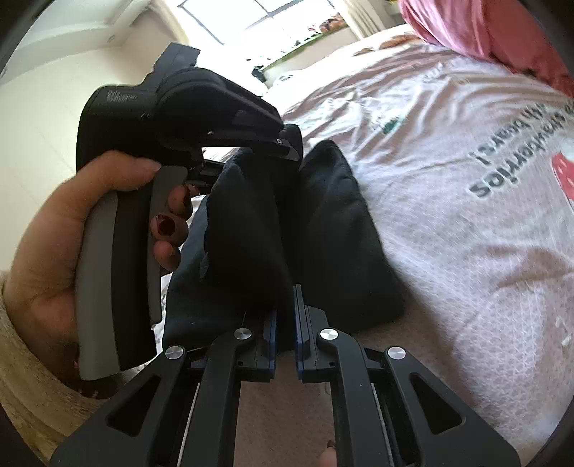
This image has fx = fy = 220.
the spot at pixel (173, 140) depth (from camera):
9.5 cm
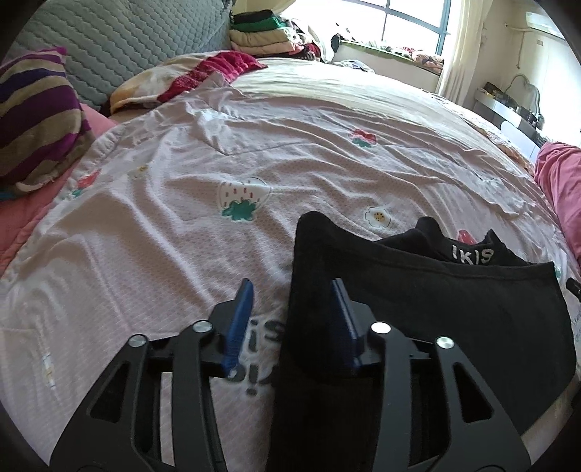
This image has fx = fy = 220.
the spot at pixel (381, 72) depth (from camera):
195.1 cm
